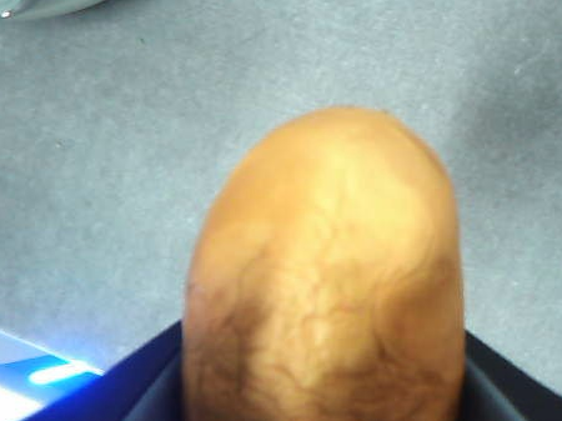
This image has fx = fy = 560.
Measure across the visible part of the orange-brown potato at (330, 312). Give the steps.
Actual size: about 4.7 cm
Endpoints: (186, 312), (462, 312)
Size in the image = 462 - 186 = 276 px
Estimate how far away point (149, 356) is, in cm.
10.3
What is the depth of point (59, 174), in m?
0.308
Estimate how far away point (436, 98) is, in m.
0.285
